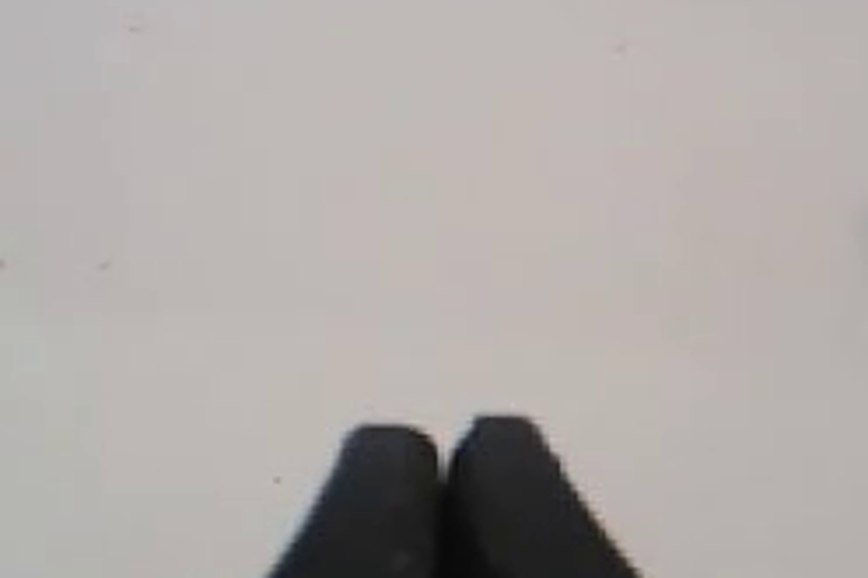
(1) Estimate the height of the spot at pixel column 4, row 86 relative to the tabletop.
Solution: 0.0 in.
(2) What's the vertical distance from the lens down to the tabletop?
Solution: 10.6 in.
